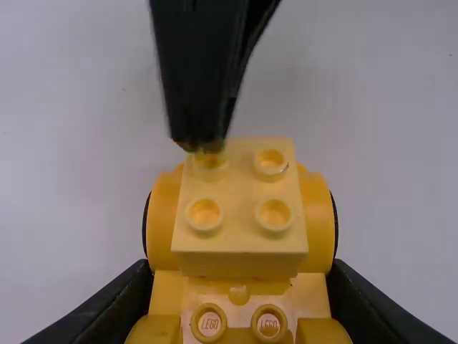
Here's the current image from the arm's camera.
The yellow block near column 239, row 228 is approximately 1.3 inches in width.
